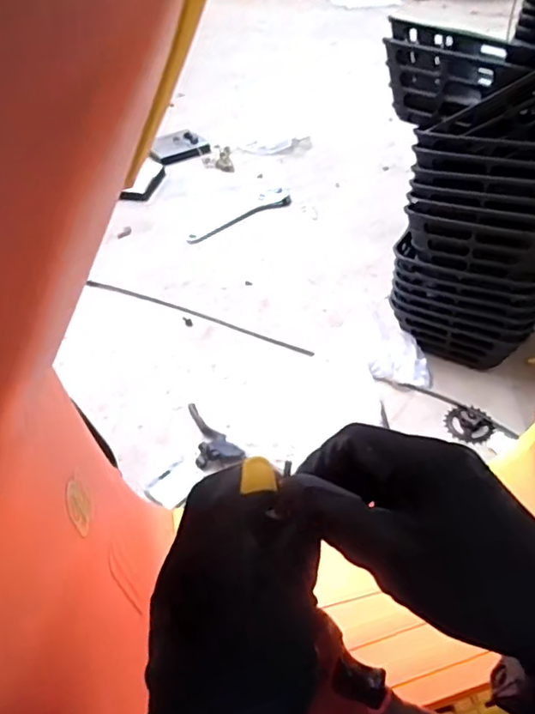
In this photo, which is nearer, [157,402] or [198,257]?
[157,402]

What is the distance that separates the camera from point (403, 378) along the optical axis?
1110 millimetres

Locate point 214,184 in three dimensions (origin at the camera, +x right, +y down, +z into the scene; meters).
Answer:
(-0.163, -0.534, 1.738)

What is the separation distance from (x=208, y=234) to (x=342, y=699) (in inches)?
52.73

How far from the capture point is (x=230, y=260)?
1.423 m

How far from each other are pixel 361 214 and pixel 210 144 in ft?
2.140

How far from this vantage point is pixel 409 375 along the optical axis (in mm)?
1114

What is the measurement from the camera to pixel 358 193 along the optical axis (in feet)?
5.532

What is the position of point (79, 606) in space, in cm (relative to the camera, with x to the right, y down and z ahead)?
(-12.2, 16.2, 36.5)

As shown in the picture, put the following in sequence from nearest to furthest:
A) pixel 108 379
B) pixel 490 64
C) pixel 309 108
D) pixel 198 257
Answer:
pixel 490 64 < pixel 108 379 < pixel 198 257 < pixel 309 108

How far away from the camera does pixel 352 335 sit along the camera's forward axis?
1144 mm

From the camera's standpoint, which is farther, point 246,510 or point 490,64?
point 490,64

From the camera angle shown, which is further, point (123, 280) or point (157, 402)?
point (123, 280)

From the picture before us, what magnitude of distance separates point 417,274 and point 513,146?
0.265 metres

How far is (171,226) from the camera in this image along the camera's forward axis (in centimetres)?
153.8

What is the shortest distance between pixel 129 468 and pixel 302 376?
37.0 cm

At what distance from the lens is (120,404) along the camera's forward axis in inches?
42.31

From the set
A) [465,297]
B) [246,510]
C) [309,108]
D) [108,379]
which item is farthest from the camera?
[309,108]

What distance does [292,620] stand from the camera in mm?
250

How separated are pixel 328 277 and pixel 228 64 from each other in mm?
1680

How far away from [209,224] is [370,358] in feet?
2.256

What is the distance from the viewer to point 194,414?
3.494 ft

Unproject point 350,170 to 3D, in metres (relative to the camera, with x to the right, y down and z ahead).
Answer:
(0.264, -0.594, 1.792)
